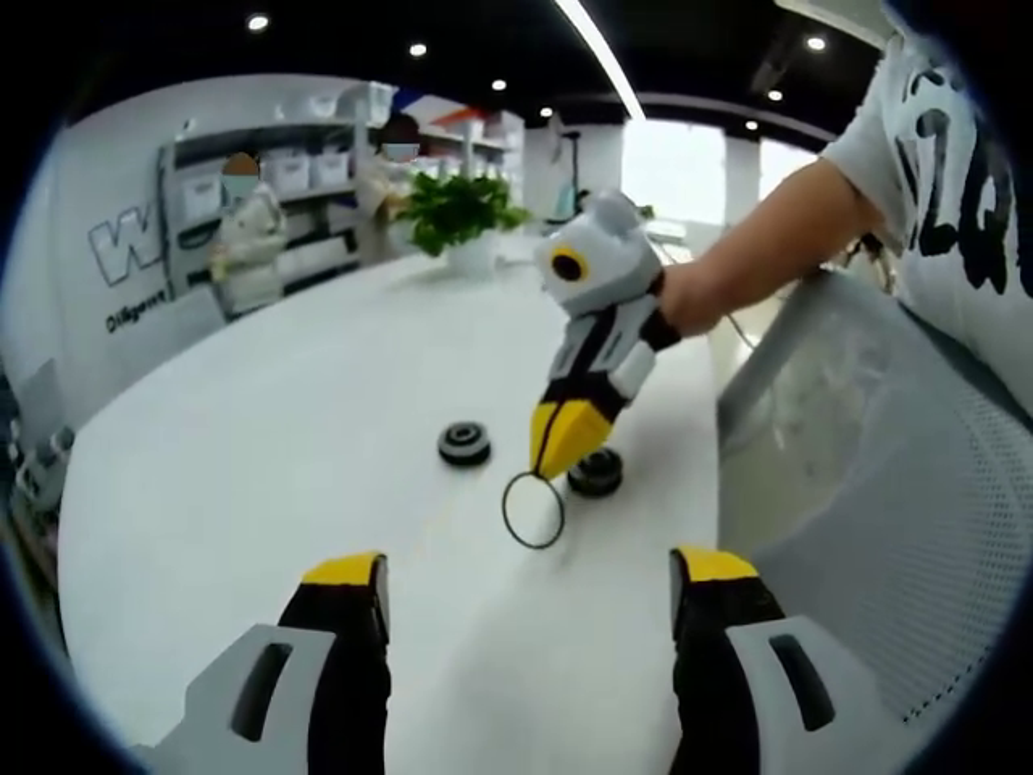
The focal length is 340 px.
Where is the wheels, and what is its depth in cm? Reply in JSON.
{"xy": [465, 441], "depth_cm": 26.3}
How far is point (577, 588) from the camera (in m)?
0.176
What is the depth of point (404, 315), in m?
0.608
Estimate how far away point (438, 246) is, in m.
0.813
